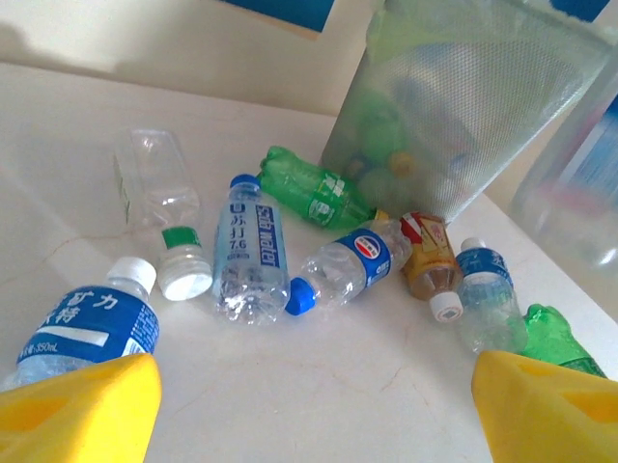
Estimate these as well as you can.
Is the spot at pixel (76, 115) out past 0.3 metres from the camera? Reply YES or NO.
YES
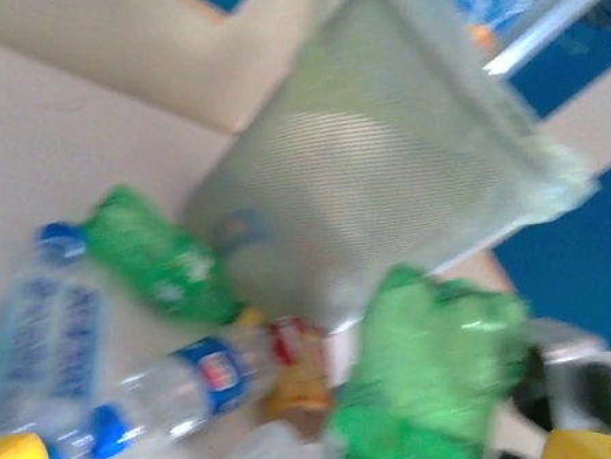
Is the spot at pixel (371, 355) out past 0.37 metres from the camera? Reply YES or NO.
NO
